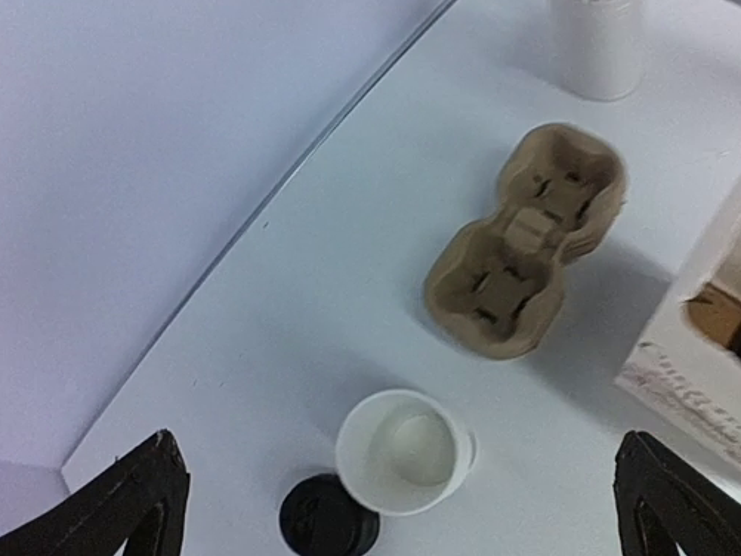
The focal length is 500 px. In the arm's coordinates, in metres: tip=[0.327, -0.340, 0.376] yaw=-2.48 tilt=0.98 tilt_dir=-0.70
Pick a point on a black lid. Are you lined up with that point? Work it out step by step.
Black lid: at (327, 528)
Where the gripper would land, going straight down: (525, 462)
Gap right in the picture ≈ -0.175 m
Gap up in the picture ≈ -0.062 m
Picture right, in the arm's axes = (cos(yaw), sin(yaw)) = (cos(-2.48), sin(-2.48)) = (-0.789, -0.614)
Picture up, in the arm's axes = (-sin(yaw), cos(yaw)) = (0.614, -0.789)
Move = gap right × picture right + gap up × picture up = -0.175 × (-0.789, -0.614) + (-0.062) × (0.614, -0.789) = (0.100, 0.156) m
Goal = tip + move = (0.327, -0.340) + (0.100, 0.156) = (0.427, -0.184) m
Length of the move = √(0.100² + 0.156²) = 0.185 m
Lined up (within 0.02 m)? 0.185 ≥ 0.02, so no
